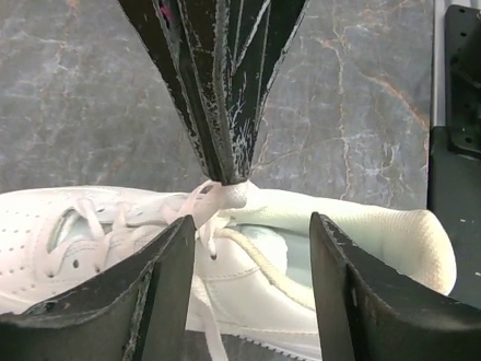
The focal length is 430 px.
end effector to the shoe at x=18, y=247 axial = 34 mm
the shoe at x=18, y=247 lateral side = left
